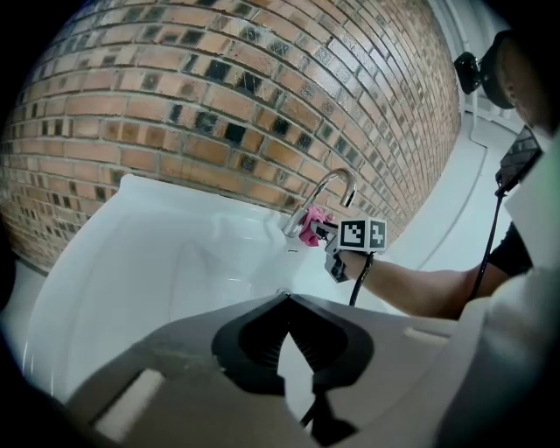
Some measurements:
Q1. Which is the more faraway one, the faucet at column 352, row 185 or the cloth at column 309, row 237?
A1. the cloth

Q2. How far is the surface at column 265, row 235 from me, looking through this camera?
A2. 0.390 m

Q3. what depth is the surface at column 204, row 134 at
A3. 0.245 m

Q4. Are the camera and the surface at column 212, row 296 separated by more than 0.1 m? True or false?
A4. true

